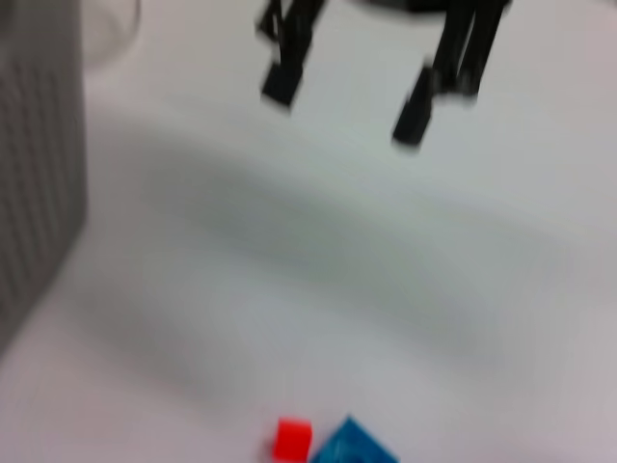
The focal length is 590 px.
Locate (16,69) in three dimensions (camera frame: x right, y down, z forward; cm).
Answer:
(-9.7, -5.6, 20.2)

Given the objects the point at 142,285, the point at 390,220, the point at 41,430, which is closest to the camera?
the point at 41,430

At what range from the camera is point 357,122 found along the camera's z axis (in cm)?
41.8

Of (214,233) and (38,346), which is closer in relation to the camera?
(38,346)

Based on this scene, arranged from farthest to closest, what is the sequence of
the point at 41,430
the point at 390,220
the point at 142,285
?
the point at 390,220 → the point at 142,285 → the point at 41,430

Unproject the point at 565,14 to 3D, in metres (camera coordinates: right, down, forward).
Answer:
(0.257, -0.216, 0.580)

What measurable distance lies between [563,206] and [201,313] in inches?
10.26

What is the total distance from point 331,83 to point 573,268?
211 mm

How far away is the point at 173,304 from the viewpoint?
30.0cm

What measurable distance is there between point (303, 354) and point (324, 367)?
12 millimetres

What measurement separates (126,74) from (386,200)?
0.635ft

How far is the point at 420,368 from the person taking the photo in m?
0.307

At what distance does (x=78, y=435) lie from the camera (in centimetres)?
25.3

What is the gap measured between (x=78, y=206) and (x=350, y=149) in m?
0.182

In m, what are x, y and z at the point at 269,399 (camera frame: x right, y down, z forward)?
(-0.016, 0.078, 0.280)

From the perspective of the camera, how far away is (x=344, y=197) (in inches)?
14.60

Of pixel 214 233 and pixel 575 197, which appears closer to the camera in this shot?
pixel 214 233

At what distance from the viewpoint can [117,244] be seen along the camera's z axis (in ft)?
1.033

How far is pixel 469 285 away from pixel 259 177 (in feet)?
0.467

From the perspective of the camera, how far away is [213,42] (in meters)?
0.441

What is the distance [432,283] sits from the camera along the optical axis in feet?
1.123

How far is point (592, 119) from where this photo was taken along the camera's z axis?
47.9 cm

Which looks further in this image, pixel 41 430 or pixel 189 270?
pixel 189 270
